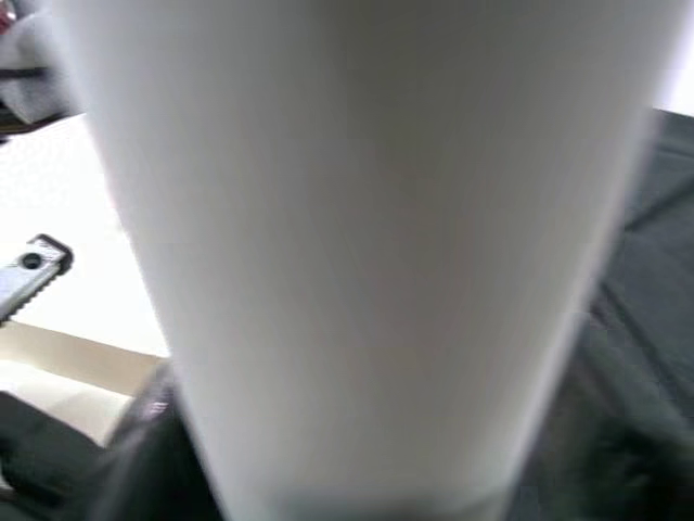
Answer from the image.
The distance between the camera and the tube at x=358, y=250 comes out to 4.5 cm.
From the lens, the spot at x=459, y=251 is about 4.5 cm away.
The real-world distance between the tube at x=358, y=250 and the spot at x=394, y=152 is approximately 1.1 cm.
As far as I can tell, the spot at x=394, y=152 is 4.0 cm from the camera.
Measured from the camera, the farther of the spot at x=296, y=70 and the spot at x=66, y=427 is the spot at x=66, y=427.
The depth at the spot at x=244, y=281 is 4.8 cm.
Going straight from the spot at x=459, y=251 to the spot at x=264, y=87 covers 2.5 cm.
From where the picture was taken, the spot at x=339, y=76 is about 3.7 cm away.
